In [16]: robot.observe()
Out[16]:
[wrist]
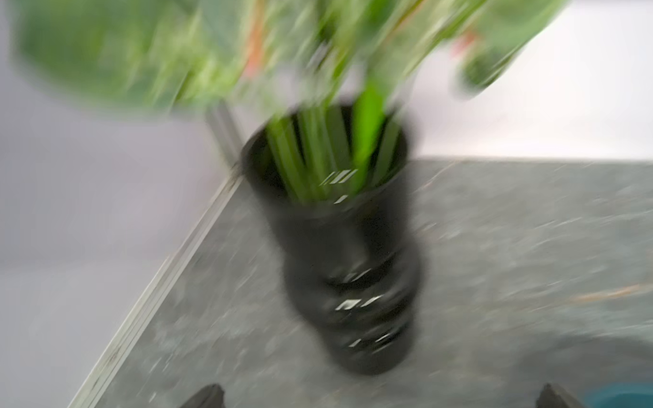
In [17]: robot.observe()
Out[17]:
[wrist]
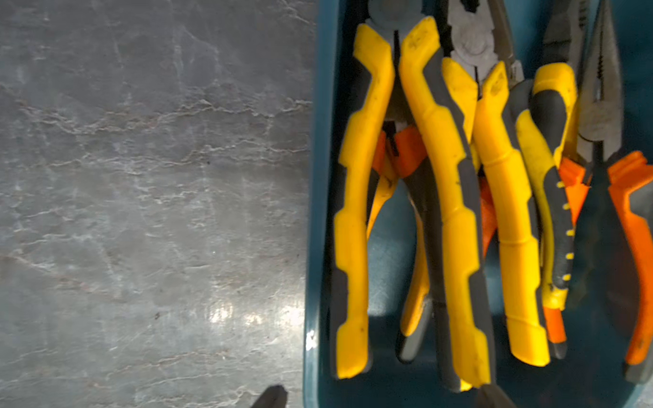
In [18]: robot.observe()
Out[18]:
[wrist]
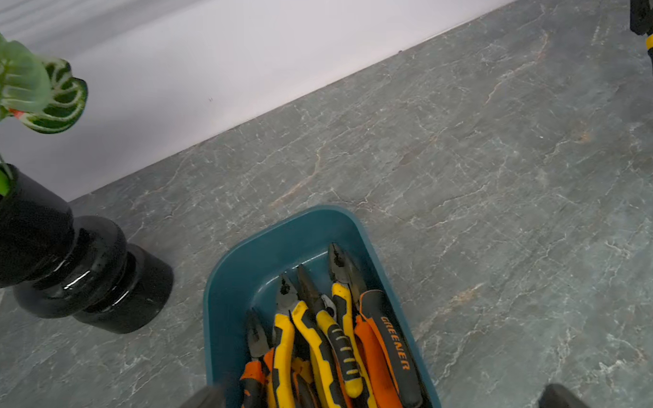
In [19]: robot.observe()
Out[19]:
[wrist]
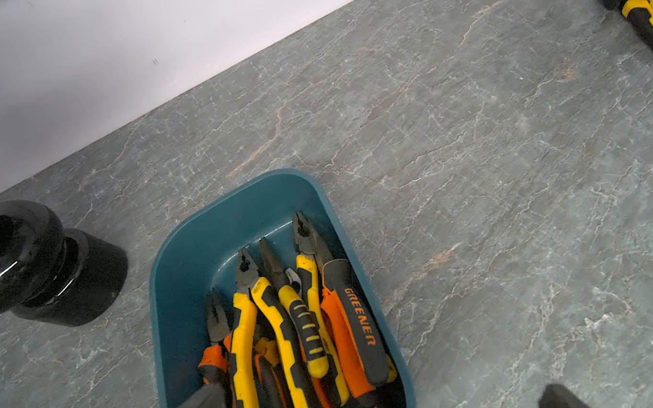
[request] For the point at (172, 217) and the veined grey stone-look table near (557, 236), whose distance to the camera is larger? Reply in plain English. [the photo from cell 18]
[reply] Of the point at (172, 217) and the veined grey stone-look table near (557, 236), the one with the larger depth is the point at (172, 217).
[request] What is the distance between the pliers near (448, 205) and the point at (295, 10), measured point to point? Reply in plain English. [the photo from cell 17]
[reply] distance from the pliers near (448, 205) to the point at (295, 10) is roughly 0.112m
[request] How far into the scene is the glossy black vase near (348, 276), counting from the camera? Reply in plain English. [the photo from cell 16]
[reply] The camera is separated from the glossy black vase near (348, 276) by 0.184m.
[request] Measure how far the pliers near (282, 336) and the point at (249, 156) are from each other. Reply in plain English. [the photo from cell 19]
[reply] The point at (249, 156) lies at a distance from the pliers near (282, 336) of about 0.245m.
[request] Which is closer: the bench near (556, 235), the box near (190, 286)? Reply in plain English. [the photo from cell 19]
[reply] Of the two, the bench near (556, 235) and the box near (190, 286), the one nearest the camera is the bench.
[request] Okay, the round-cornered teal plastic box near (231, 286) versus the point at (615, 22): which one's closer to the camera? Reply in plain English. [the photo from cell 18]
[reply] For the round-cornered teal plastic box near (231, 286) versus the point at (615, 22), closer to the camera is the round-cornered teal plastic box near (231, 286).
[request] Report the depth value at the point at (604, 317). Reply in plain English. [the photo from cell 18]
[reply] The camera depth at the point at (604, 317) is 0.245m.
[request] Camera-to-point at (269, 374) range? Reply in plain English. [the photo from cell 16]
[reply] Measured from the camera, the point at (269, 374) is 0.274m away.
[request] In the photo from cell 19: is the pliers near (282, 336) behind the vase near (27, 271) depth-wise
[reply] no
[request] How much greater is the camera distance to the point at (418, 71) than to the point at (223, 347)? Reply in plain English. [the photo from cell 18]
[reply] Taking the point at (223, 347) as the reference, the point at (418, 71) is farther away by 0.211m.
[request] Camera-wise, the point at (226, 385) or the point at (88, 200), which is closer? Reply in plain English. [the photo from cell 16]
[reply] Between the point at (226, 385) and the point at (88, 200), the lens is nearest to the point at (226, 385).
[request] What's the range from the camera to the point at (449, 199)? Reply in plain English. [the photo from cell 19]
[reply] Along the camera's viewing axis, the point at (449, 199) is 0.304m out.
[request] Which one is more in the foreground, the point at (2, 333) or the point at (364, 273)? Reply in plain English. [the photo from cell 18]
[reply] Of the two, the point at (2, 333) and the point at (364, 273), the one nearest the camera is the point at (364, 273).
